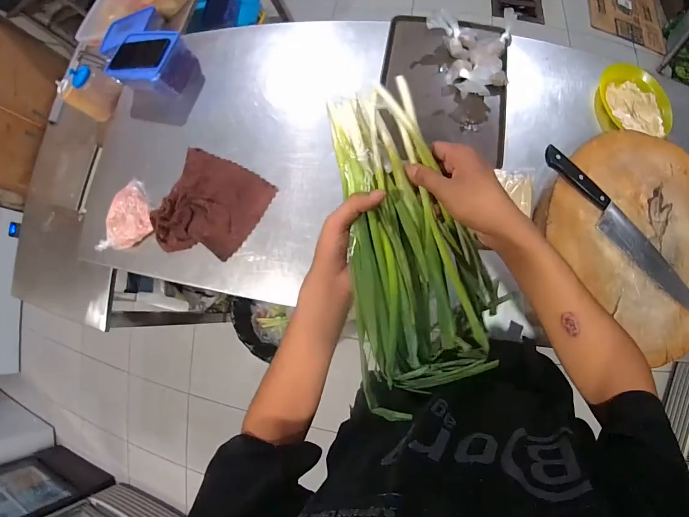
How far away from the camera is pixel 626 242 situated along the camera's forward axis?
18.46 inches

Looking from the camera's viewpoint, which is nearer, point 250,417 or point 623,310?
point 250,417

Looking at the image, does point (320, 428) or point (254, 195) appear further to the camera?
point (254, 195)

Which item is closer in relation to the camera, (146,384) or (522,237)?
(522,237)

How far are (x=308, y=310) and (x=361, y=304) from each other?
0.198ft

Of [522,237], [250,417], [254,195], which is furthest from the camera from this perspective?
[254,195]

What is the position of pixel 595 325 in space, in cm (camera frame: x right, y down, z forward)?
(23.8, 6.2, 31.0)

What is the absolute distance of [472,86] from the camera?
1.916ft

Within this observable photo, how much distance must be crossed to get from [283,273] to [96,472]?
5.241ft

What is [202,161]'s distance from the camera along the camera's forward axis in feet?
2.354

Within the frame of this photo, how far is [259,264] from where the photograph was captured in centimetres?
67.9

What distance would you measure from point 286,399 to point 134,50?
75.7cm

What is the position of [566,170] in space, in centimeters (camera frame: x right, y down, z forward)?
(32.3, -13.0, 49.2)

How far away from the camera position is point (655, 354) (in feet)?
1.447

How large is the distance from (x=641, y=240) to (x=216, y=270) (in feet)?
2.379

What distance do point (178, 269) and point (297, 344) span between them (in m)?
0.398

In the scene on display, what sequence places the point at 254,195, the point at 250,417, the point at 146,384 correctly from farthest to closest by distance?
the point at 146,384
the point at 254,195
the point at 250,417

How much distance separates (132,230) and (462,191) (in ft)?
2.037

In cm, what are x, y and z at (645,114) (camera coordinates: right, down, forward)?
(55.2, -27.1, 52.1)

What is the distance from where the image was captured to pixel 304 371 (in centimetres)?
42.7

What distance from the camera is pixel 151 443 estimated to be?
1.439 metres

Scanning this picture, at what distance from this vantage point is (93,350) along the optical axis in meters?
1.427

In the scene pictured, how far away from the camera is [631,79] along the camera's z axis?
1.806 ft
